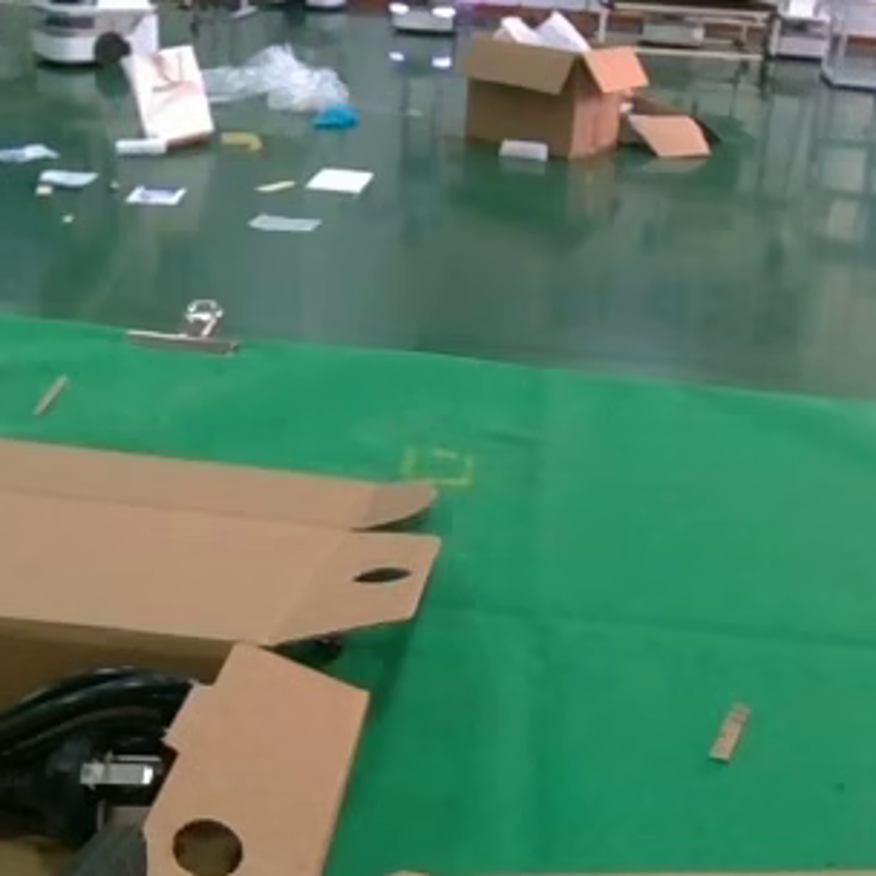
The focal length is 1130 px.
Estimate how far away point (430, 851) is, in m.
0.39
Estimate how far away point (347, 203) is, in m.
3.58
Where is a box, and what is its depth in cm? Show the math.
Location: (554, 96)
Edges: (467, 93), (619, 106)
Size in pixels = √((619 − 467)² + (106 − 93)²) = 153 px
Physical size ≈ 56.9 cm
Depth = focal length × physical size ÷ size in pixels = 1130 × 56.9 ÷ 153 = 420.2 cm
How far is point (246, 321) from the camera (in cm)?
273.8
